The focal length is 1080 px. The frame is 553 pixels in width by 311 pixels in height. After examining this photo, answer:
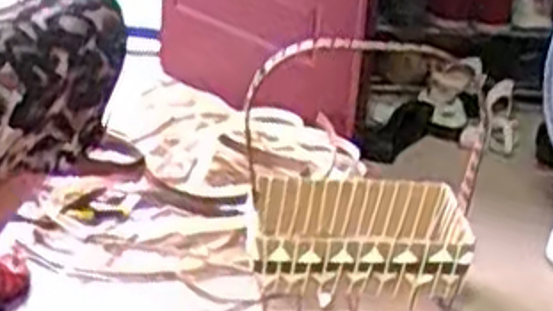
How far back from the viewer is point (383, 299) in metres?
1.671

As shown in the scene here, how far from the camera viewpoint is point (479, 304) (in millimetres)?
1756

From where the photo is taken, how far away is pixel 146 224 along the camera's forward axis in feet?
6.155

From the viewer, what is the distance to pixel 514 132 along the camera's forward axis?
2317mm

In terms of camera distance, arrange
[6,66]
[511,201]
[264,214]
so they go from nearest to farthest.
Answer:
[6,66], [264,214], [511,201]

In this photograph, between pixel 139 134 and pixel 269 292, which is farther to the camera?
pixel 139 134

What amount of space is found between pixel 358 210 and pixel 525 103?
64.6 centimetres

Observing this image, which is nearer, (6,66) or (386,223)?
(6,66)

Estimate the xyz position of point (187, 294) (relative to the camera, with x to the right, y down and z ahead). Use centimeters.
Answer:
(-14.3, 22.3, 173.7)

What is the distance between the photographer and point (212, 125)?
2208 millimetres

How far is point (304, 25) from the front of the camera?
2195 millimetres

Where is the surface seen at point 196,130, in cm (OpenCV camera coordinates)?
(-16.2, -5.0, 221.3)

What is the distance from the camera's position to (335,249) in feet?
5.427

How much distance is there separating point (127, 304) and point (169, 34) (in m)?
1.029

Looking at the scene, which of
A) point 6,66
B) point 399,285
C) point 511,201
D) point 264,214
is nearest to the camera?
point 6,66

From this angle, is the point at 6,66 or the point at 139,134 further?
the point at 139,134

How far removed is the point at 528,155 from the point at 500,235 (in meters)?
0.287

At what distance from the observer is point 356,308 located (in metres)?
1.675

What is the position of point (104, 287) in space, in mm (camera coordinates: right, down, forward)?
(-283, 217, 1782)

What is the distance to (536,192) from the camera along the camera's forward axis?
2.171 m

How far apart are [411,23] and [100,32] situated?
43.32 inches

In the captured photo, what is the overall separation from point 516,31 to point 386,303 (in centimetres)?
91.3

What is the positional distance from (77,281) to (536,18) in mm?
1113
